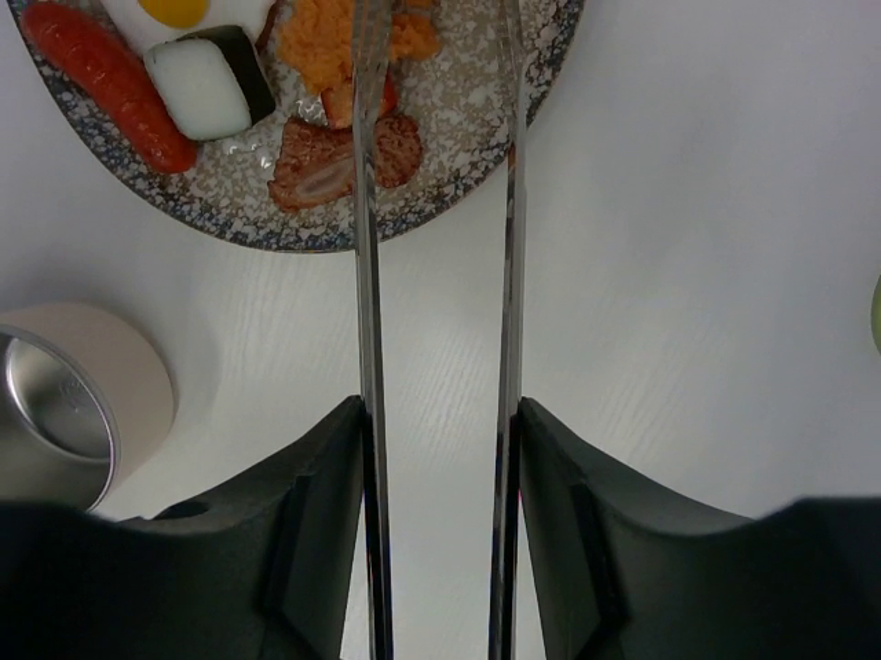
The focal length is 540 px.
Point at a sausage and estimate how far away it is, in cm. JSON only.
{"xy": [72, 40], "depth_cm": 24.2}
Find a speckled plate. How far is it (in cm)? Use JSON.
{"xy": [450, 92], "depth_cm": 26.2}
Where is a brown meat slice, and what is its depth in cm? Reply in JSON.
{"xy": [317, 164], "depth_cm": 26.6}
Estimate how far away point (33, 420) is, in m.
0.337
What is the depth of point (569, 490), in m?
0.084
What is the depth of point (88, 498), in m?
0.295
